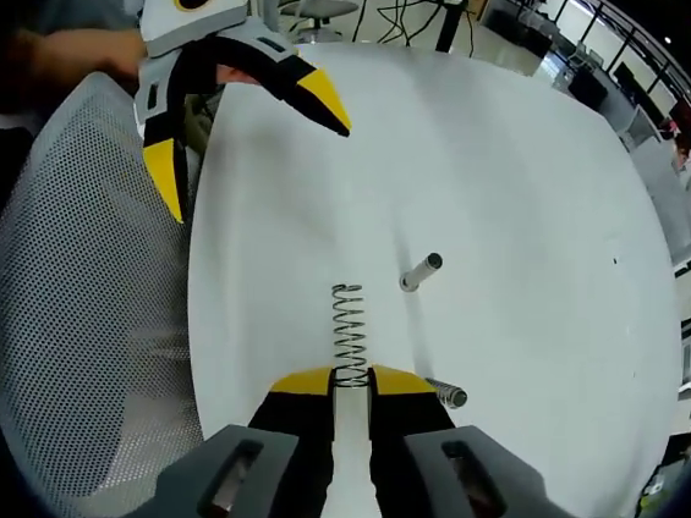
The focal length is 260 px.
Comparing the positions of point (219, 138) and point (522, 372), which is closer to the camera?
point (522, 372)

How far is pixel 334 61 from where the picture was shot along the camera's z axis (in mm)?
335

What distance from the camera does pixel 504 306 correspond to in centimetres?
21.7

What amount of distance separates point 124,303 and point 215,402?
4.91 inches

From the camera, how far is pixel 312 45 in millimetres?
356

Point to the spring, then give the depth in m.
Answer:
(347, 326), 0.200 m

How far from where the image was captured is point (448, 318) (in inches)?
8.28

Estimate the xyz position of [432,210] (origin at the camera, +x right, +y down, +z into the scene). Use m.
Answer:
(0.087, -0.048, 0.245)

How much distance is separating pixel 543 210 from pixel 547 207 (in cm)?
1.4

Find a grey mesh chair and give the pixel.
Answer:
(88,308)

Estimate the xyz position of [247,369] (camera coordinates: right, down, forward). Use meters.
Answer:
(-0.078, 0.089, 0.184)

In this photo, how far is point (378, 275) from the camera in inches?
8.61

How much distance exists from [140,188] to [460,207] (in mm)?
333

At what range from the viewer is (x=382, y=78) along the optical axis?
32.4 cm

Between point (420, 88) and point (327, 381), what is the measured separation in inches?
15.96

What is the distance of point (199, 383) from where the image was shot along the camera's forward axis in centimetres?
17.5

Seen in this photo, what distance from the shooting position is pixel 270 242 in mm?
222

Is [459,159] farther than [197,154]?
Yes

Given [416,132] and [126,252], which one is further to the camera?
[416,132]
